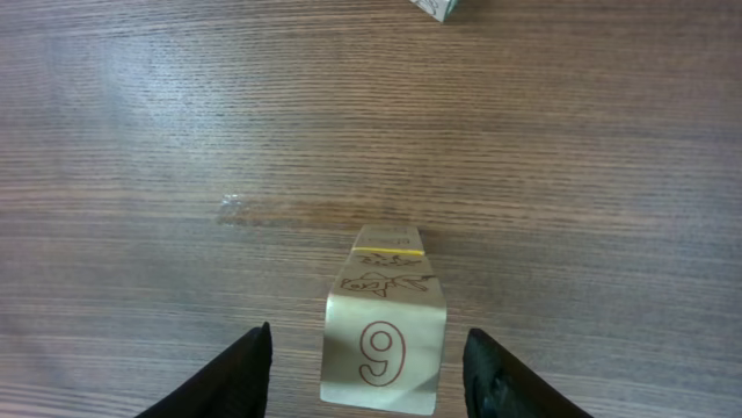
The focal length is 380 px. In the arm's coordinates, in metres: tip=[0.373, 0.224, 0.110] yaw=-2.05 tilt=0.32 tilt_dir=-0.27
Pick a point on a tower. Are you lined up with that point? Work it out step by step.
Tower: at (385, 334)
Where the gripper would land: (366, 346)
Error right in the image ≈ 0.005 m
Error up in the image ≈ 0.004 m
Image right, in the arm's axes = (cos(yaw), sin(yaw)) = (cos(-2.05), sin(-2.05)) = (-0.461, -0.887)
Image up, in the arm's axes = (-sin(yaw), cos(yaw)) = (0.887, -0.461)
Move = error right * image right + error up * image up = 0.005 * (-0.461, -0.887) + 0.004 * (0.887, -0.461) = (0.001, -0.006) m
Goal = tip + move = (0.373, 0.224) + (0.001, -0.006) = (0.374, 0.218) m
Distance to move = sqrt(0.001^2 + (-0.006)^2) = 0.006 m
Lined up (within 0.02 m)? 0.006 < 0.02, so yes
